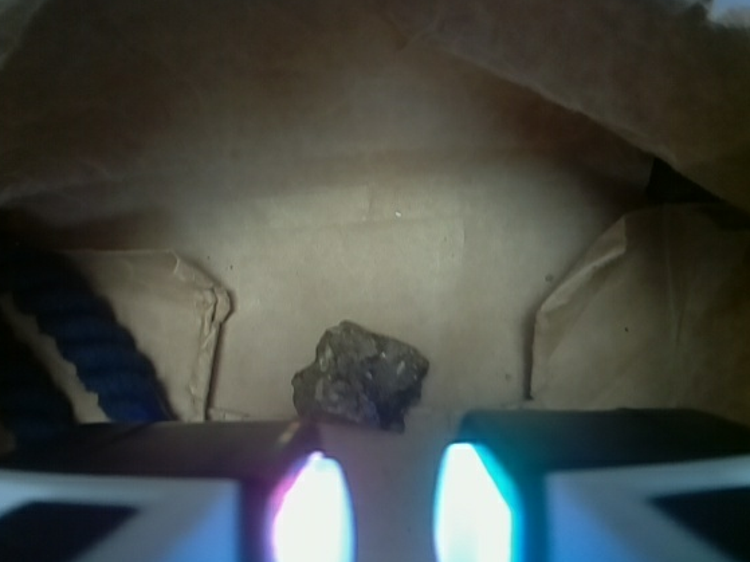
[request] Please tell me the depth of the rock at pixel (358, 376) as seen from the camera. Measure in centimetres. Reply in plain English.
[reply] Measured from the camera, the rock at pixel (358, 376) is 14.0 centimetres away.
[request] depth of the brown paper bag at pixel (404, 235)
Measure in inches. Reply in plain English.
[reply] Looking through the camera, the brown paper bag at pixel (404, 235) is about 5.6 inches away.
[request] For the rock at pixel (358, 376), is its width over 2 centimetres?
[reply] yes
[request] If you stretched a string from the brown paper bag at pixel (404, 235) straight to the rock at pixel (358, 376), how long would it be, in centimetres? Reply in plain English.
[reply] In the real scene, the brown paper bag at pixel (404, 235) and the rock at pixel (358, 376) are separated by 4.7 centimetres, point to point.
